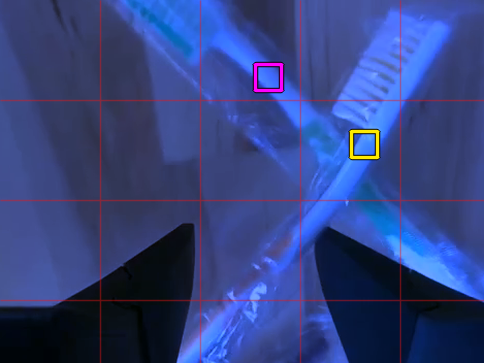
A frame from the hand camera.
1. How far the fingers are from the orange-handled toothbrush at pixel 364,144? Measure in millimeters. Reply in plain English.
The separation between the fingertips and the orange-handled toothbrush at pixel 364,144 measures 46 millimetres.
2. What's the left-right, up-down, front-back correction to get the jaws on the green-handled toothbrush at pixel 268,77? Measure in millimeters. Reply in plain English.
To touch the green-handled toothbrush at pixel 268,77, the robot must shift its gripper 2 millimetres right, 52 millimetres up and 8 millimetres forward.
